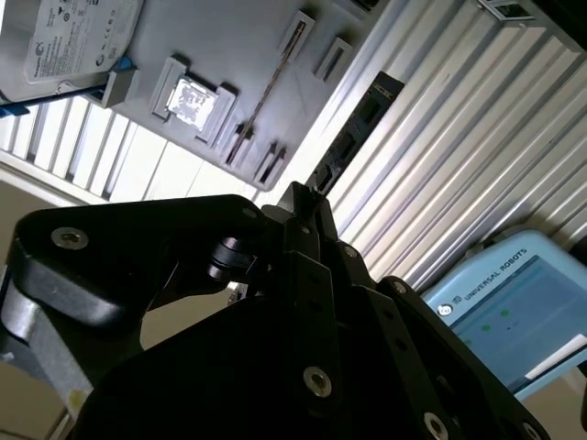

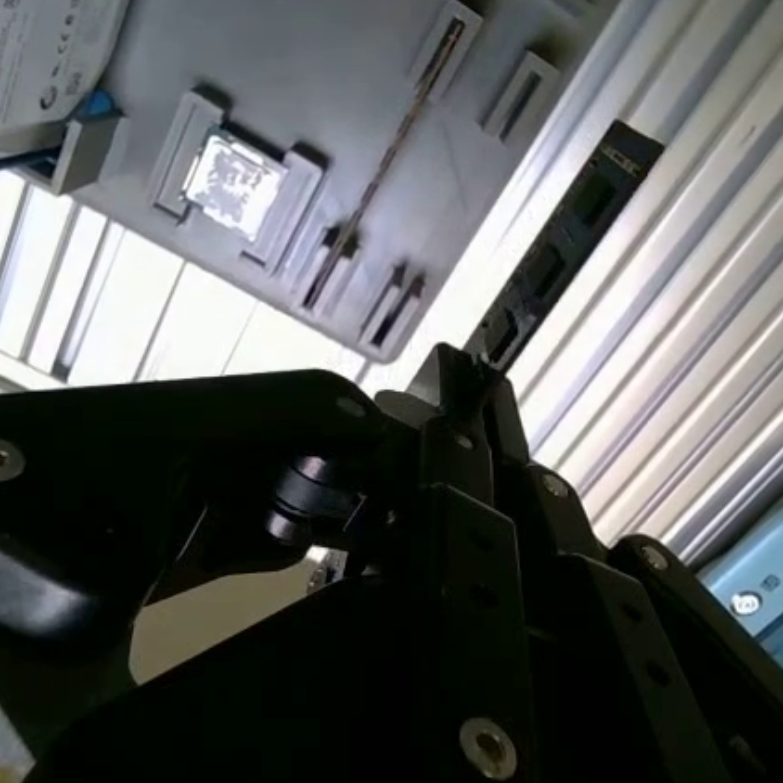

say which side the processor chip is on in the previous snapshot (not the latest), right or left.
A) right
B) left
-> B
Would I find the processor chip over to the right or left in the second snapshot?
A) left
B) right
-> A
